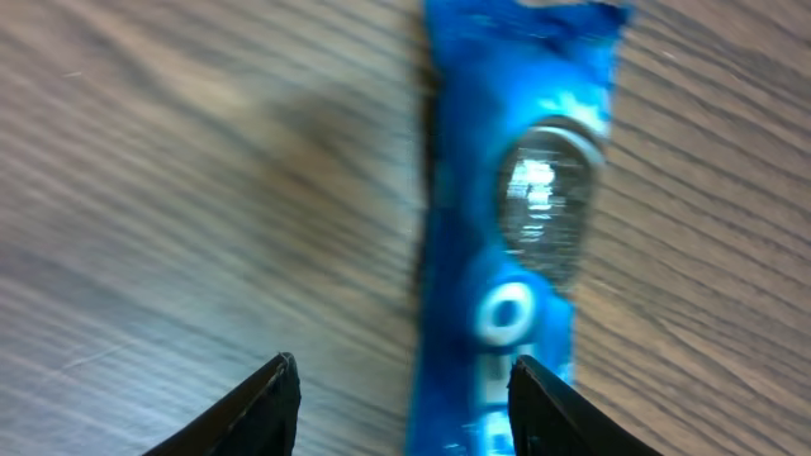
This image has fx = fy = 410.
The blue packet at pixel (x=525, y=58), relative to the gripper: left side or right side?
Right

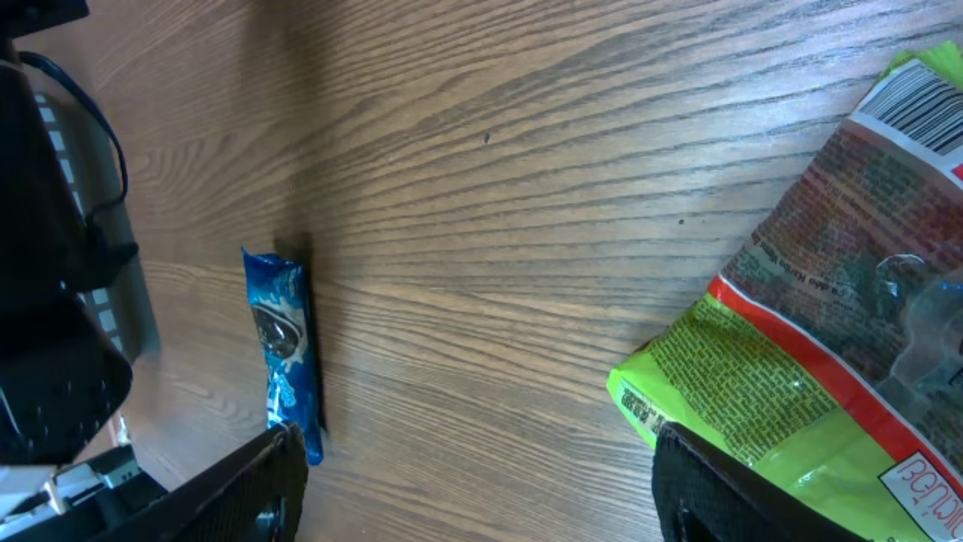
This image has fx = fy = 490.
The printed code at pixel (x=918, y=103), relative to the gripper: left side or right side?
Right

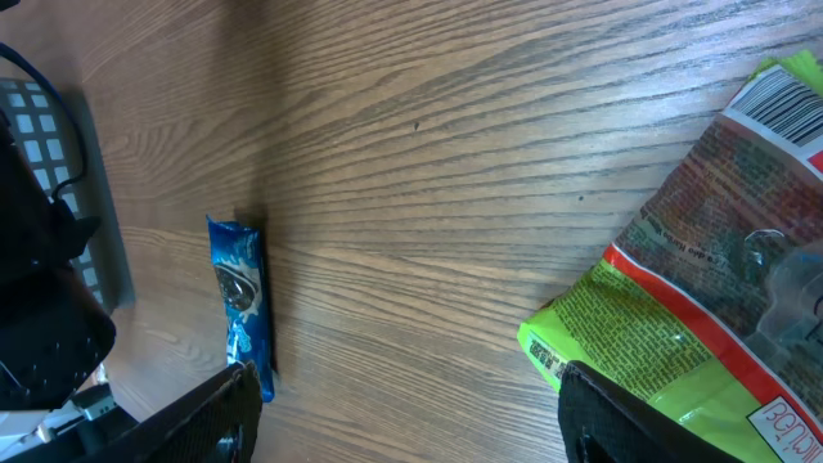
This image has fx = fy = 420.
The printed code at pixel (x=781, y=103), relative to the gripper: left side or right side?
Right

